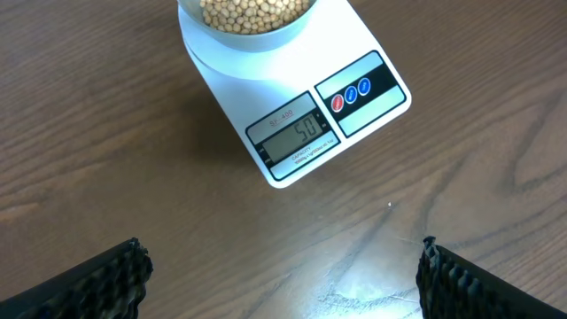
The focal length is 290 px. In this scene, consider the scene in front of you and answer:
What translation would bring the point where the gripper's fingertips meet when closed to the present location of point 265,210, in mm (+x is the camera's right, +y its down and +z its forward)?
(-18, 12, 168)

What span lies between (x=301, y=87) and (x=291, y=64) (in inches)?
0.85

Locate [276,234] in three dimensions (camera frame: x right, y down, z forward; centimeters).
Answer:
(-0.8, 6.7, 26.0)

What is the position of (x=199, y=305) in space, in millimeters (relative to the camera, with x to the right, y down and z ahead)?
(-76, 128, 253)

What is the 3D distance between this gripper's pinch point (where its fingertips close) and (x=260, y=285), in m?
0.178

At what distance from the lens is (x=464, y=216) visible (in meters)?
0.258

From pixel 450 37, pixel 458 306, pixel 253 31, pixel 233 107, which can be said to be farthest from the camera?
pixel 450 37

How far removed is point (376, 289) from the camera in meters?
0.251

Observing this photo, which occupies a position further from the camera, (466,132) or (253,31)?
(466,132)

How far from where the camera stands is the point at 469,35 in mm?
283

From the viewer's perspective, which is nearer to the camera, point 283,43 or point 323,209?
point 283,43

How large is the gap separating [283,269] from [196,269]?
0.258 ft

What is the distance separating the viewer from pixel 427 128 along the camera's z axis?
271 mm

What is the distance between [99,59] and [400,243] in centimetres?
34.2

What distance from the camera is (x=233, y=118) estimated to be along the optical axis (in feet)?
0.832

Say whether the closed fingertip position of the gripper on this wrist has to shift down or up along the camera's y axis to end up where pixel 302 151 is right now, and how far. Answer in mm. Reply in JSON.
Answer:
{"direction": "up", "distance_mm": 41}

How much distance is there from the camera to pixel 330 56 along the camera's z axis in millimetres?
259

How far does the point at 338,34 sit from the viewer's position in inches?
10.30

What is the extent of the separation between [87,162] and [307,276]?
0.234 m

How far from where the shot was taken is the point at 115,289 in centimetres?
8.2

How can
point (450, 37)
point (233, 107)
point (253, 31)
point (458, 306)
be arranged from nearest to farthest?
1. point (458, 306)
2. point (253, 31)
3. point (233, 107)
4. point (450, 37)

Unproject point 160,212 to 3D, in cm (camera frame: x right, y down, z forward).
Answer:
(-11.6, 4.8, 26.5)

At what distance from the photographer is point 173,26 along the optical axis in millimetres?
293

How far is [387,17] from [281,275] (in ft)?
0.885

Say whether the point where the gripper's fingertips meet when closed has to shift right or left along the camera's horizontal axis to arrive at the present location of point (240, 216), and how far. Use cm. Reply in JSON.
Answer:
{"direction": "left", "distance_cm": 4.0}

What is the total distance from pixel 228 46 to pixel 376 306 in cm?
25.6

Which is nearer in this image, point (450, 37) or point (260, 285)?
point (260, 285)
